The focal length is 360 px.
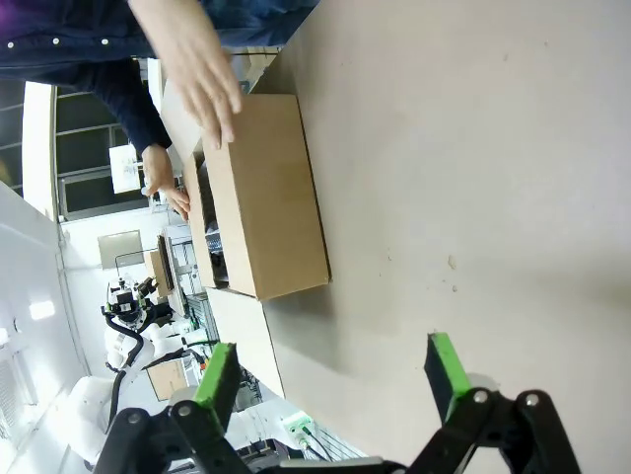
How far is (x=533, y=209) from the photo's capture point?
205 millimetres

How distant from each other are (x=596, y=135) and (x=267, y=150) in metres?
0.343

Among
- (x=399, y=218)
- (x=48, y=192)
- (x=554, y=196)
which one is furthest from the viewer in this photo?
(x=48, y=192)

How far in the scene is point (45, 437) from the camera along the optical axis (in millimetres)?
2427

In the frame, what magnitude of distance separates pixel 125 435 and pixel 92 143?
18.618 feet

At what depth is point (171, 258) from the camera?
7.213ft

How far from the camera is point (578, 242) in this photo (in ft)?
0.591

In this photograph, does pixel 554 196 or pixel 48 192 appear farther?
pixel 48 192

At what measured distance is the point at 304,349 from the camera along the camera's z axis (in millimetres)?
572

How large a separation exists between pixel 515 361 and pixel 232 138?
1.148 ft

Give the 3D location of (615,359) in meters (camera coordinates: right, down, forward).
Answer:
(0.190, 0.072, 0.161)

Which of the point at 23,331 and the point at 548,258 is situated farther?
the point at 23,331

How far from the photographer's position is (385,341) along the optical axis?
0.378m

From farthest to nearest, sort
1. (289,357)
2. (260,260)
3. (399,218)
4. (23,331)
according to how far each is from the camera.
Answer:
(23,331), (289,357), (260,260), (399,218)

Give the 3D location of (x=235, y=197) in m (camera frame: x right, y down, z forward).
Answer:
(-0.091, -0.054, 0.392)

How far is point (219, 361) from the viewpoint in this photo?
0.123 metres

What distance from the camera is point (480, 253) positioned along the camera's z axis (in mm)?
251

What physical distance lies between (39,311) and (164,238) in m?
2.386

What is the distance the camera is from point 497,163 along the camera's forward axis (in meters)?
0.223

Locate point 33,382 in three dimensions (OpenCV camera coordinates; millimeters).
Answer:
(-2676, 1293, 2432)

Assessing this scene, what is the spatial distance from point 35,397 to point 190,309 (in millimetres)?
1918

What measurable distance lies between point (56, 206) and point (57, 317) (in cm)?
151.6
